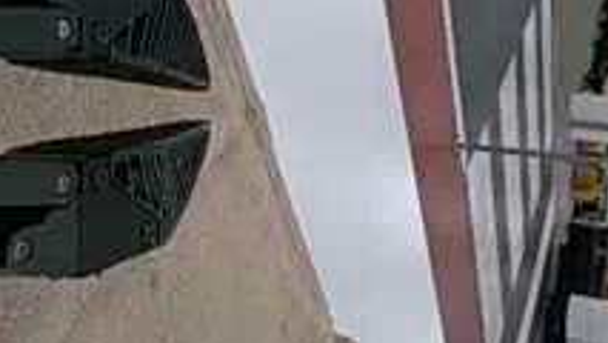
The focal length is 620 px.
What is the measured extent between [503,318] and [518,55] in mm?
2380

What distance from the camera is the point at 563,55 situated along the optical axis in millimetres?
7436

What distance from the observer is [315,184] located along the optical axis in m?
0.445

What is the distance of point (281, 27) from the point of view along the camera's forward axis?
1.263ft

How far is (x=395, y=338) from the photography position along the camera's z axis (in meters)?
0.619

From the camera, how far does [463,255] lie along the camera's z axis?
13.372ft

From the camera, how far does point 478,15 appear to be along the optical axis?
378.8 centimetres

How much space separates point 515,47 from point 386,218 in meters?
4.891

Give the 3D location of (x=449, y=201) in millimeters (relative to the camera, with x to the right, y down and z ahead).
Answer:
(869, 179, 3628)

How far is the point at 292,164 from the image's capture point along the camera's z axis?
41.4 centimetres

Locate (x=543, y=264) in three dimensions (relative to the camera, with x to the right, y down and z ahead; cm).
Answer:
(303.2, 119.0, 758.3)

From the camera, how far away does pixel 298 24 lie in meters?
0.401

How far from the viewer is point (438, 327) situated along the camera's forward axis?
73.5cm

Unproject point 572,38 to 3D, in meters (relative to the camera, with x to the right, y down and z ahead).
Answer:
(3.734, -1.839, 8.025)
